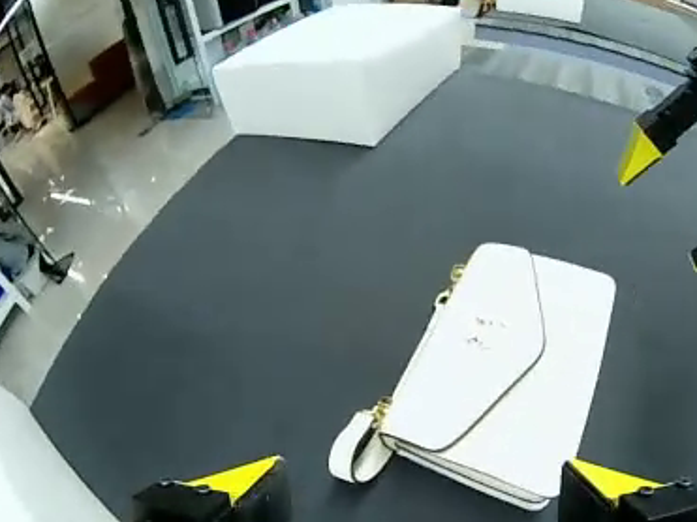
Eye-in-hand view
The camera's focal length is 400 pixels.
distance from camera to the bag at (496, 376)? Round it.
around 26 cm
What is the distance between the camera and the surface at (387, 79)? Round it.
around 56 cm
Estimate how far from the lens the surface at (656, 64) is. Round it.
around 85 cm
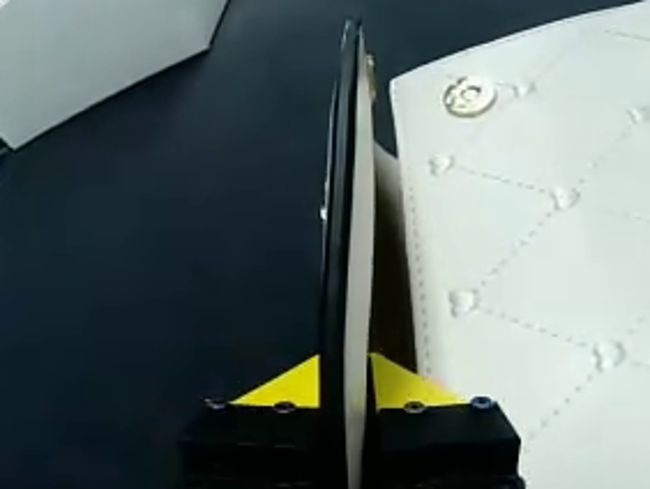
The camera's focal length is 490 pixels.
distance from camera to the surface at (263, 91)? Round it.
around 33 cm
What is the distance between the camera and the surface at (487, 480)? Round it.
around 8 cm
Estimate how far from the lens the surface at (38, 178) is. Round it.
around 43 cm
